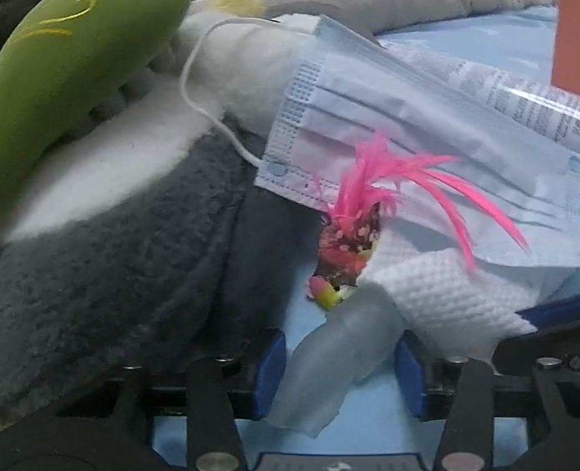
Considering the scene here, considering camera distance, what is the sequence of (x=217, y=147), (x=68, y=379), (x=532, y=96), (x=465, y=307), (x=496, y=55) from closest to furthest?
1. (x=68, y=379)
2. (x=465, y=307)
3. (x=217, y=147)
4. (x=532, y=96)
5. (x=496, y=55)

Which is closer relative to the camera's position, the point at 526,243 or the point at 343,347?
the point at 343,347

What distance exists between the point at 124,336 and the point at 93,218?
0.127 feet

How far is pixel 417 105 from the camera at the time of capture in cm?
19.5

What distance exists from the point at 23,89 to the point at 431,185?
16.2cm

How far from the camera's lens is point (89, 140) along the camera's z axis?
0.140 m

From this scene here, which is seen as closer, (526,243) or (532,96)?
(526,243)

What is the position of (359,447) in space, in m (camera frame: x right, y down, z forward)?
(0.023, 0.074, 0.131)

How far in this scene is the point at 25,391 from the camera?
0.103 meters

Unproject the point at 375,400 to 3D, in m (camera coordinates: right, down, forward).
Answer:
(0.031, 0.062, 0.145)

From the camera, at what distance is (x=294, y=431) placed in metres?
0.138

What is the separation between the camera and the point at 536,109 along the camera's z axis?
8.74 inches

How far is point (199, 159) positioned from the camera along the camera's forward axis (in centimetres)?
15.5

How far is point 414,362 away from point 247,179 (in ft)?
0.325

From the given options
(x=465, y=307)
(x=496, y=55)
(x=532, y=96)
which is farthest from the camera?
(x=496, y=55)

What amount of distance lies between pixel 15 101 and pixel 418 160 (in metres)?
0.162

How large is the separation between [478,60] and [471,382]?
0.410 metres

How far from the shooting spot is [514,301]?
157mm

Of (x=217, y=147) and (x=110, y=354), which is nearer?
(x=110, y=354)

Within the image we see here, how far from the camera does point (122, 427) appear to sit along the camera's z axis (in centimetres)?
6.6

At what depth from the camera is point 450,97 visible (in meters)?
0.204

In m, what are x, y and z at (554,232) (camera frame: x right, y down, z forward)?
(0.133, -0.002, 0.181)

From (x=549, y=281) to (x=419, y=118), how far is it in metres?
0.101
